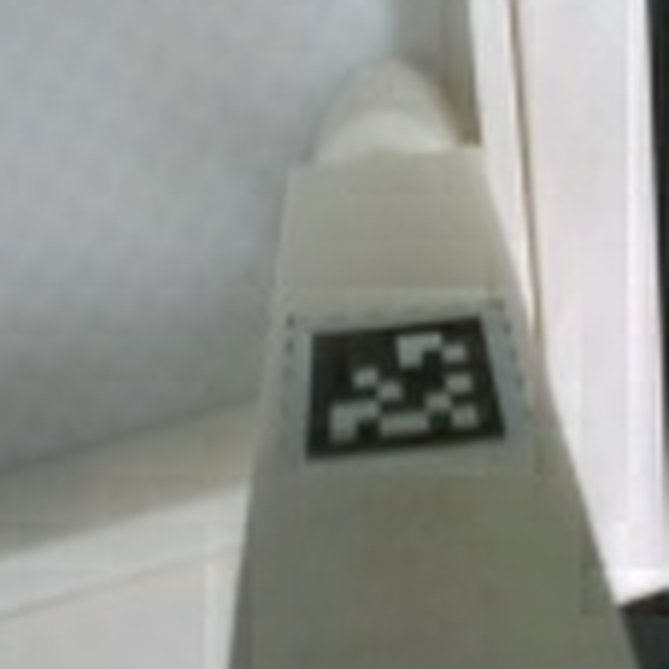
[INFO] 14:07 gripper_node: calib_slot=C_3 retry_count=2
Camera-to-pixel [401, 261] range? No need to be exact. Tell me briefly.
I'd estimate 0.12 meters.
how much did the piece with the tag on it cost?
Can't tell from a photo.
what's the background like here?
Plain pale grey and white surfaces
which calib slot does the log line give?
C_3
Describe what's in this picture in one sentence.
A blurry close-up of a pale, tapered block-like piece with a black-and-white square-patterned fiducial tag on it, with a rounded white end behind it and plain light surfaces around.
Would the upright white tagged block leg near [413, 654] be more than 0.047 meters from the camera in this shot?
Yep.
